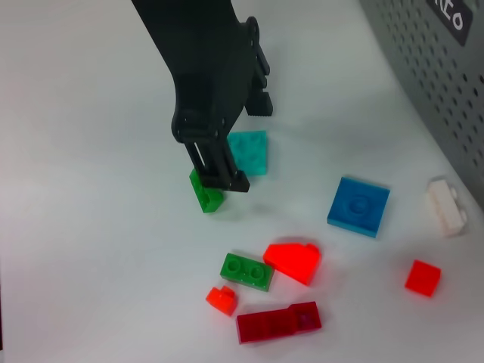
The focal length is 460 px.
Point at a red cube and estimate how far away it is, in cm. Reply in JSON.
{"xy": [422, 281], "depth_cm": 27.1}
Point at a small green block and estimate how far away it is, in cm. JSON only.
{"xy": [240, 270], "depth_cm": 29.3}
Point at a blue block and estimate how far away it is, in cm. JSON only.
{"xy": [360, 202], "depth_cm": 29.8}
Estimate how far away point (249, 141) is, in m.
0.33
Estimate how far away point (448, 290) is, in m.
0.28
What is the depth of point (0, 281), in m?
0.33
